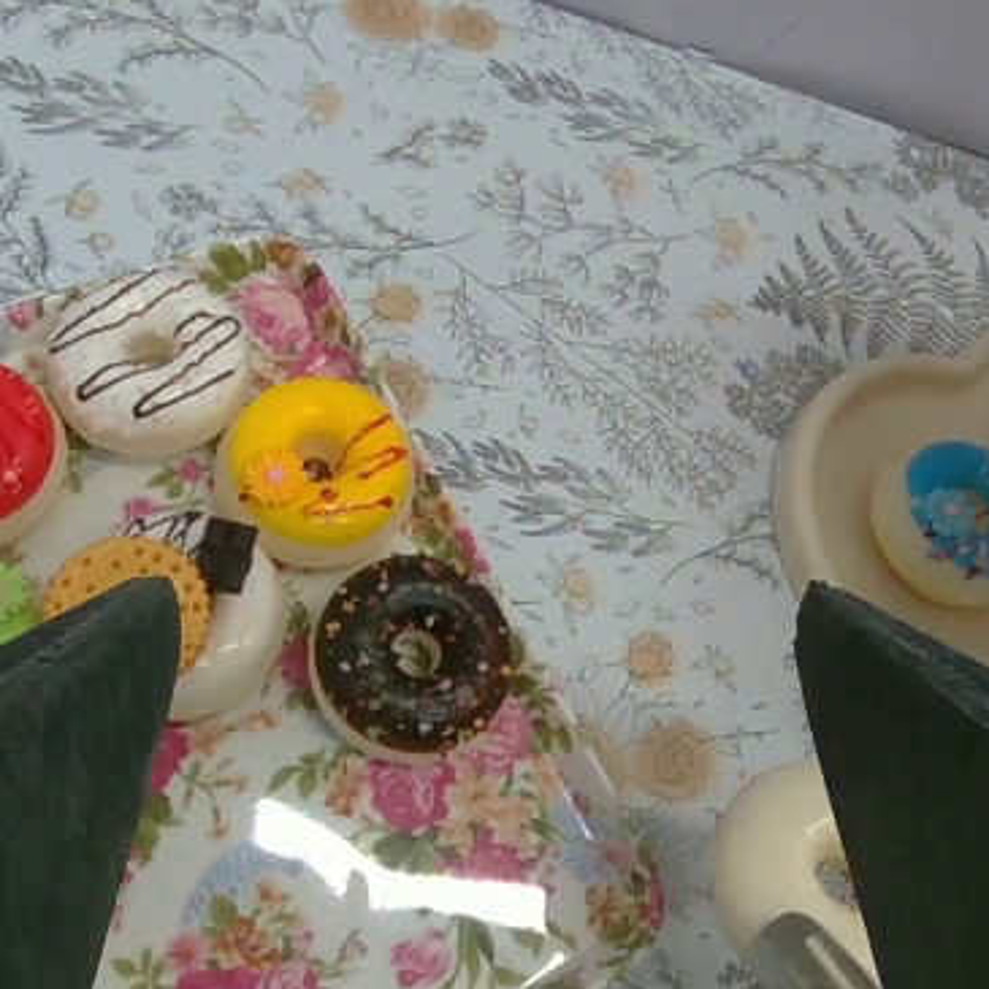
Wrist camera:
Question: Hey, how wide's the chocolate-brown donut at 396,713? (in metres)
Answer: 0.067m

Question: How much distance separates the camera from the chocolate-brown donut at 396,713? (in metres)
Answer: About 0.337m.

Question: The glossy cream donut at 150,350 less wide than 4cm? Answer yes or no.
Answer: no

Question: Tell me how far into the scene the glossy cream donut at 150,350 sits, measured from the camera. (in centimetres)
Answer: I'd say 36.3cm.

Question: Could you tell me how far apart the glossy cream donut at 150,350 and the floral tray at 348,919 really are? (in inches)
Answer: About 7.8in apart.

